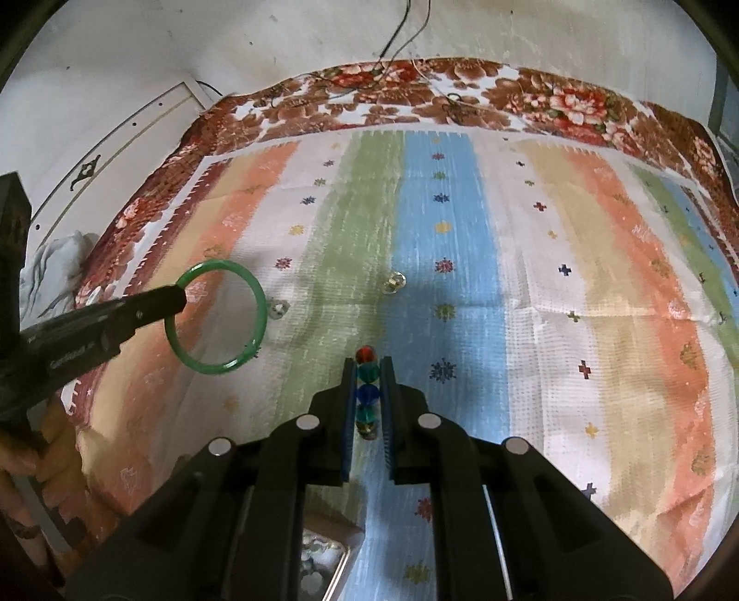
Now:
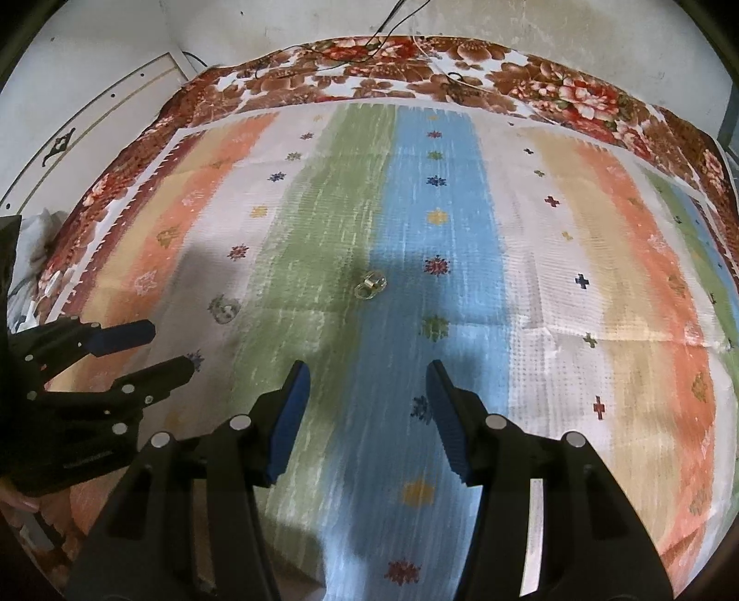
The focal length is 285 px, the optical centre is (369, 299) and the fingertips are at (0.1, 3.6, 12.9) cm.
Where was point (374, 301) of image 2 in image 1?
[397, 294]
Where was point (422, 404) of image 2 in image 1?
[438, 368]
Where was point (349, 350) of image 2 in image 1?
[379, 332]
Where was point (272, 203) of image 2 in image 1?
[307, 223]
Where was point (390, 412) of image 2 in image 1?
[413, 376]
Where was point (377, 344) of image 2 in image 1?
[401, 326]
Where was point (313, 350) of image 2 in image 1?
[352, 334]
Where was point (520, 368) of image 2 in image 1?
[514, 339]
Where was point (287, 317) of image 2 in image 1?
[329, 311]
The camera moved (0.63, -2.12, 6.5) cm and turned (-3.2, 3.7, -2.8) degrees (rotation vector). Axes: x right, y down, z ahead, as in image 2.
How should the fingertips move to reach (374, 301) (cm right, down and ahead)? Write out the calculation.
Match in image 1: (397, 294)
Lens distortion: small
Without the rotation = (397, 294) rotated by (3.2, -3.7, 2.8) degrees = (379, 279)
Parallax in y = 279 - 301 = -22 px
Pixels from centre = 279 - 299 = -20 px
Depth = (focal length × move down - pixels from centre × move ahead) / parallax = (285 × (-2.12) - (-20) × 6.5) / (-22) = (-604.2 - (-130)) / (-22) = -474.2 / (-22) = 21.6 cm
Right of the camera = (x - centre x) × depth / focal length = (374 - 369) × 21.6 / 285 = 0.4 cm
Down from the camera = (y - centre y) × depth / focal length = (301 - 299) × 21.6 / 285 = 0.2 cm
Offset = (right, down, depth) - fingertips = (0.4, 0.2, 21.6) - (0.1, 3.6, 12.9) = (0.3, -3.4, 8.7) cm
Between the fingers? no
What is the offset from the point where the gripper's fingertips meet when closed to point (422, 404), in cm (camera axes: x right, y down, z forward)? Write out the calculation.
Match in image 1: (438, 368)
Lens distortion: small
Without the rotation = (438, 368) rotated by (3.2, -3.7, 2.8) degrees = (415, 353)
Parallax in y = 353 - 404 = -51 px
Pixels from centre = 353 - 299 = 54 px
Depth = (focal length × move down - pixels from centre × move ahead) / parallax = (285 × (-2.12) - 54 × 6.5) / (-51) = (-604.2 - 351) / (-51) = -955.2 / (-51) = 18.7 cm
Right of the camera ≈ 3.7 cm
Down from the camera ≈ 7.4 cm
Offset = (right, down, depth) - fingertips = (3.7, 7.4, 18.7) - (0.1, 3.6, 12.9) = (3.6, 3.8, 5.8) cm
Between the fingers? no
